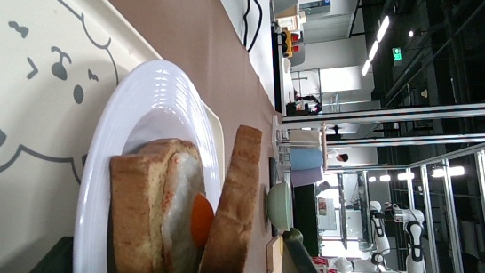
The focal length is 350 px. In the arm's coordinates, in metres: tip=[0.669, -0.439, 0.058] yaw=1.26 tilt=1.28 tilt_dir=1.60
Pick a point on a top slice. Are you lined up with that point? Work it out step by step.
Top slice: pixel (227, 240)
Where the gripper would land if lowered vertically: (158, 258)
Offset right in the image ≈ -0.006 m, ignoring height (the point only appears right of the landing spot because of the viewpoint)
Offset up in the image ≈ 0.010 m
Image right, in the arm's axes = (cos(yaw), sin(yaw)) = (cos(1.26), sin(1.26)) = (0.306, 0.952)
Image up, in the arm's axes = (-sin(yaw), cos(yaw)) = (-0.952, 0.306)
Move = offset right · image right + offset up · image up = -0.006 · (0.306, 0.952) + 0.010 · (-0.952, 0.306) = (-0.011, -0.003) m
Goal = tip + move = (0.669, -0.439) + (-0.011, -0.003) = (0.658, -0.442) m
Length of the move = √((-0.011)² + (-0.003)²) = 0.011 m
Lined up (within 0.02 m)? 0.011 < 0.02, so yes
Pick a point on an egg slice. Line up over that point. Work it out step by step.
Egg slice: pixel (182, 220)
Where the gripper would land if lowered vertically: (158, 258)
Offset right in the image ≈ 0.026 m
Offset up in the image ≈ 0.017 m
Image right, in the arm's axes = (cos(yaw), sin(yaw)) = (cos(1.26), sin(1.26)) = (0.306, 0.952)
Image up, in the arm's axes = (-sin(yaw), cos(yaw)) = (-0.952, 0.306)
Move = offset right · image right + offset up · image up = 0.026 · (0.306, 0.952) + 0.017 · (-0.952, 0.306) = (-0.008, 0.030) m
Goal = tip + move = (0.669, -0.439) + (-0.008, 0.030) = (0.661, -0.409) m
Length of the move = √((-0.008)² + 0.030²) = 0.031 m
Lined up already (within 0.02 m)? 0.031 ≥ 0.02, so no
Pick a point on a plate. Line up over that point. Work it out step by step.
Plate: pixel (139, 108)
Where the gripper would land if lowered vertically: (158, 258)
Offset right in the image ≈ -0.005 m
Offset up in the image ≈ 0.076 m
Image right, in the arm's axes = (cos(yaw), sin(yaw)) = (cos(1.26), sin(1.26)) = (0.306, 0.952)
Image up, in the arm's axes = (-sin(yaw), cos(yaw)) = (-0.952, 0.306)
Move = offset right · image right + offset up · image up = -0.005 · (0.306, 0.952) + 0.076 · (-0.952, 0.306) = (-0.074, 0.018) m
Goal = tip + move = (0.669, -0.439) + (-0.074, 0.018) = (0.595, -0.421) m
Length of the move = √((-0.074)² + 0.018²) = 0.076 m
Lined up already (within 0.02 m)? 0.076 ≥ 0.02, so no
